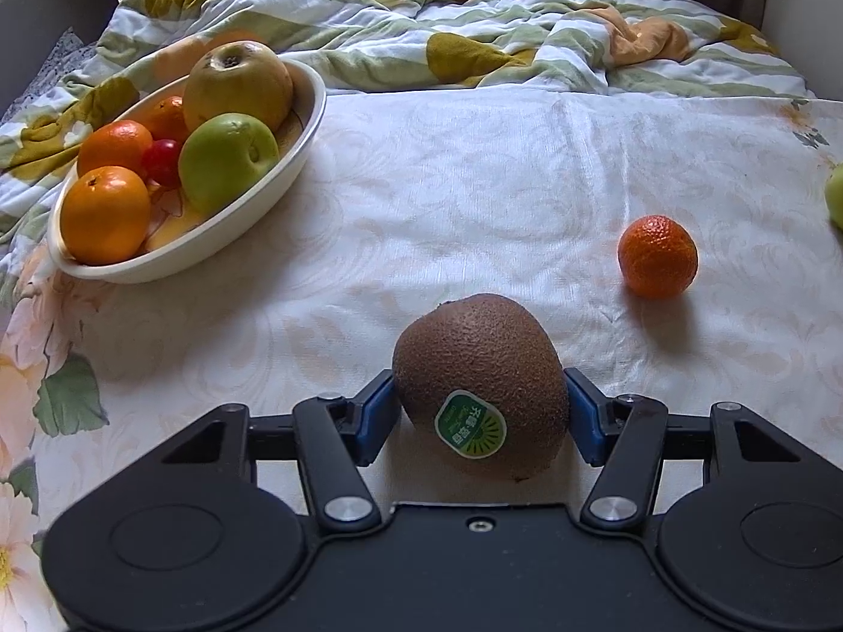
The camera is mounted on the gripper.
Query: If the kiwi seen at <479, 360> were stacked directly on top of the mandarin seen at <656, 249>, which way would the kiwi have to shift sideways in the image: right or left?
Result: right
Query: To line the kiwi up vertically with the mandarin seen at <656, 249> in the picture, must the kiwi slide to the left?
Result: no
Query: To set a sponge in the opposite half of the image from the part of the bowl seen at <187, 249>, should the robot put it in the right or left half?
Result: right
